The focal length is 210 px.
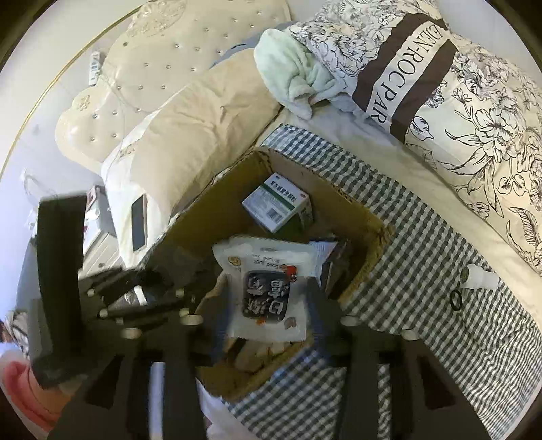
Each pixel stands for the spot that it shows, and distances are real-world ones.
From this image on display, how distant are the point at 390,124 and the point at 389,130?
2.0 centimetres

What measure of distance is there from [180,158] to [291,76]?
0.345 metres

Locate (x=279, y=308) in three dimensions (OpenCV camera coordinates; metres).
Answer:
(0.005, 0.046, 0.114)

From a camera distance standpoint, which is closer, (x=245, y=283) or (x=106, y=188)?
(x=245, y=283)

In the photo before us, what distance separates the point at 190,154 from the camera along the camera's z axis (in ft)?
1.380

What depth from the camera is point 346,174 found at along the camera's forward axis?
0.401 m

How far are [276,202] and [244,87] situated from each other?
14.95 inches

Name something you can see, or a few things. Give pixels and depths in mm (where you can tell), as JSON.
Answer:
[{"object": "pale green towel", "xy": [295, 68], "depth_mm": 427}, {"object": "small white bottle", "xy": [479, 277]}, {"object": "black ring", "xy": [455, 299]}, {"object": "floral pillow", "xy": [475, 102]}, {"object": "checked cloth", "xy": [407, 271], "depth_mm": 300}, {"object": "open cardboard box", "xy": [358, 209], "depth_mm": 221}]

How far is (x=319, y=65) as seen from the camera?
0.396m

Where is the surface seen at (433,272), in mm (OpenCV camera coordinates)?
(287, 79, 282)

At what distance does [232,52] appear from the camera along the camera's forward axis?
80.2cm

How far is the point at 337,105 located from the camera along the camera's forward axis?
1.552 ft

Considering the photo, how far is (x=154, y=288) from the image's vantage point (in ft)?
0.575

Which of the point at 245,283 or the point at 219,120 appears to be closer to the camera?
the point at 245,283

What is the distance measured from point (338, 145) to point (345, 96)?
132mm

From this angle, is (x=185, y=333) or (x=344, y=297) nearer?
(x=185, y=333)

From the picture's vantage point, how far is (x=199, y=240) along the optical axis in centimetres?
33.1

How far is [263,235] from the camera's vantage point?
0.388 meters
